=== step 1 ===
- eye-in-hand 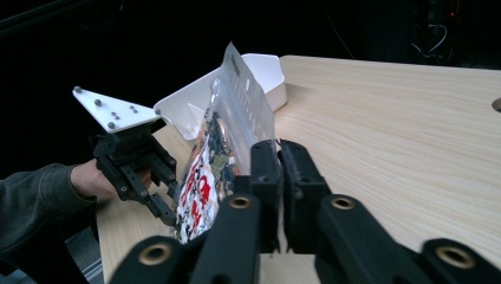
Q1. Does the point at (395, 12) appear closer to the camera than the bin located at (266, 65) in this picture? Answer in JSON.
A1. {"result": false}

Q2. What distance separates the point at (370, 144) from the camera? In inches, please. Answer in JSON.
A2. {"result_in": 13.5}

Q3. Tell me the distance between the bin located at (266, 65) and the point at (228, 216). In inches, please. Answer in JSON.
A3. {"result_in": 19.5}

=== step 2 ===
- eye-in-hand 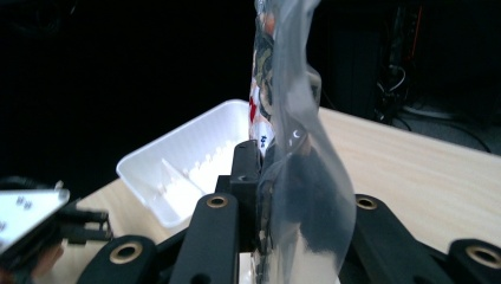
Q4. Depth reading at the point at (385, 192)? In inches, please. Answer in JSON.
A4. {"result_in": 14.0}

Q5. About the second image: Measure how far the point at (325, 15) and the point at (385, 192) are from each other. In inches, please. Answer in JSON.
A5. {"result_in": 45.3}

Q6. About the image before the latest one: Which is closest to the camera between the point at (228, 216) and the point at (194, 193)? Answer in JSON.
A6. {"result": "point at (228, 216)"}

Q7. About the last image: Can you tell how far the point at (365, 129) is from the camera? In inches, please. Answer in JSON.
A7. {"result_in": 18.8}

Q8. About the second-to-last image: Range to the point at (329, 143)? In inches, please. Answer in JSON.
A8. {"result_in": 14.7}

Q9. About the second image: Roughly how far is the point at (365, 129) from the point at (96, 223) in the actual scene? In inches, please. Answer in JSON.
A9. {"result_in": 17.8}

